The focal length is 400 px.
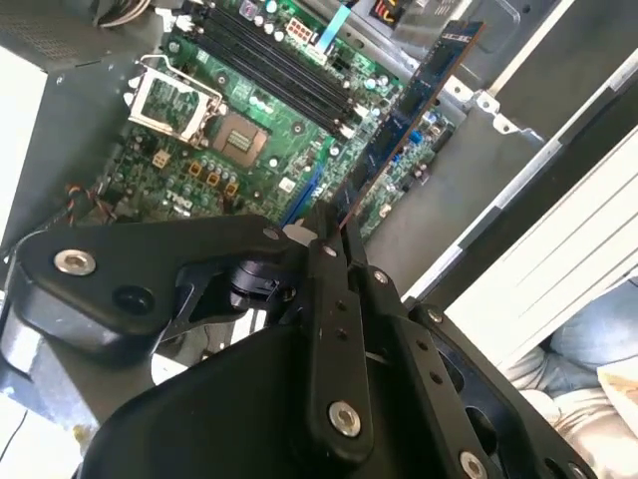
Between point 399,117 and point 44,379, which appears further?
point 399,117

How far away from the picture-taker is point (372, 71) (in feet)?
1.079

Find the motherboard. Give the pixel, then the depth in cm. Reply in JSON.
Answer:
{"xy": [190, 166], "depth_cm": 36.4}

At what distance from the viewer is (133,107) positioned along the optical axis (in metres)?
0.317

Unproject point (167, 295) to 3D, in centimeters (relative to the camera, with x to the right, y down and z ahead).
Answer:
(-2.8, 1.1, 7.5)

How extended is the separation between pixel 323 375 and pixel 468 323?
46.8 cm

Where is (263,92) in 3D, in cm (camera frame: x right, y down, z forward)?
(-4.7, -12.5, 33.6)

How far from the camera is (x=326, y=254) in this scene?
0.391 ft

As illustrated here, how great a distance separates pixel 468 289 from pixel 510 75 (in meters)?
0.125

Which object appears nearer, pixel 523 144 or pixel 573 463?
pixel 573 463

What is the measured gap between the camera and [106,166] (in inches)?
14.45

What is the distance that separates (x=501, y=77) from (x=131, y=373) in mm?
214

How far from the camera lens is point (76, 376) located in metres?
0.063

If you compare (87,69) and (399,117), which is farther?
(87,69)

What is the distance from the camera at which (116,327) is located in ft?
0.211

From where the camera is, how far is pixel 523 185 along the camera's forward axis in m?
0.218

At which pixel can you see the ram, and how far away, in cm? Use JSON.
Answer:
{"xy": [415, 95], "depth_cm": 14.0}

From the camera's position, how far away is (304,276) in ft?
0.348

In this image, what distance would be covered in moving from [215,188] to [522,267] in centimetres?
35.0
